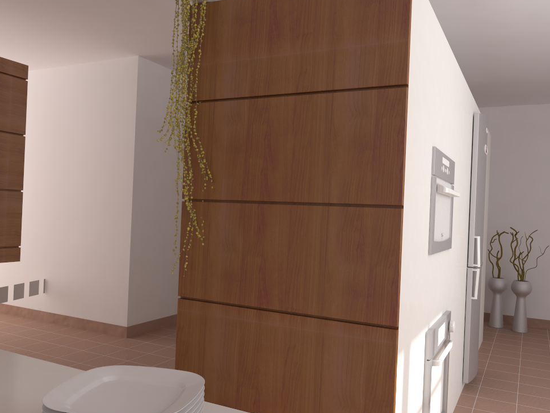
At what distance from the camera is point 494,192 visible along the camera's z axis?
19.3 ft

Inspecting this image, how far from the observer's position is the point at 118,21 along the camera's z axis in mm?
3654

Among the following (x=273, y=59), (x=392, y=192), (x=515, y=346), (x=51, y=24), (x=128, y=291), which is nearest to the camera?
(x=392, y=192)

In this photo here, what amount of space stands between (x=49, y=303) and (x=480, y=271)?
3920 mm

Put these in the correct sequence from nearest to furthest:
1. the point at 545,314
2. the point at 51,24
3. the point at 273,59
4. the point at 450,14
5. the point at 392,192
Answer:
the point at 392,192 < the point at 273,59 < the point at 450,14 < the point at 51,24 < the point at 545,314

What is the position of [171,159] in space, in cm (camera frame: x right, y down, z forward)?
(-101, -45, 490)

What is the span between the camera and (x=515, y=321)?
17.7ft

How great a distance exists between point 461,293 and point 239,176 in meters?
1.97

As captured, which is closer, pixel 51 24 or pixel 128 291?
pixel 51 24

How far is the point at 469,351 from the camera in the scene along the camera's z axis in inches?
135

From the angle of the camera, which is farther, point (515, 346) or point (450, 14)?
point (515, 346)

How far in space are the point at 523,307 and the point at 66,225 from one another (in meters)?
4.75

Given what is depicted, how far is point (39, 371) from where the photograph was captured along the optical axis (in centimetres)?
109

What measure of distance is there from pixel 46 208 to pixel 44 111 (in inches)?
38.1

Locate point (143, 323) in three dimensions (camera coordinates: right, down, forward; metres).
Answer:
(-1.21, 1.07, 4.60)

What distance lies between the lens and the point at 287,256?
1843 millimetres

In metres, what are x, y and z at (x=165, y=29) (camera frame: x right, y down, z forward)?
(-0.82, -1.32, 3.78)

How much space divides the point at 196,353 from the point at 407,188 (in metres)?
1.05

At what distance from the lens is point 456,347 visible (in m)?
3.09

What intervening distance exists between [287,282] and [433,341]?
775 mm

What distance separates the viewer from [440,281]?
2.43m

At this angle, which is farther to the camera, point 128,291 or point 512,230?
point 512,230

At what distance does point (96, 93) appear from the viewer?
467 cm
